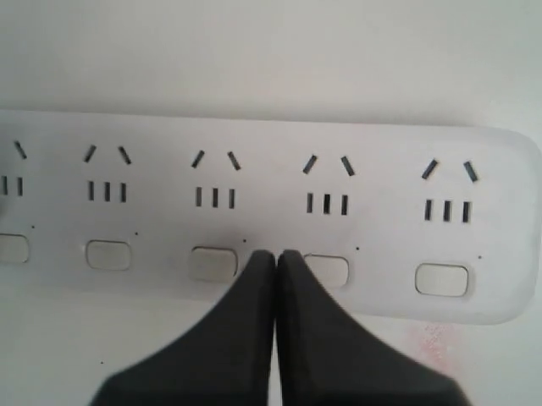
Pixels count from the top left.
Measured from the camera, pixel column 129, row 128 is 16 centimeters away.
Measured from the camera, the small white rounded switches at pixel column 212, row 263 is 16 centimeters away.
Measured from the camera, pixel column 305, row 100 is 16 centimeters away.
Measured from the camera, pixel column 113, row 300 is 19 centimeters away.
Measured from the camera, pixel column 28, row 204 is 17 centimeters away.
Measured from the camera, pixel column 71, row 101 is 17 centimeters away.
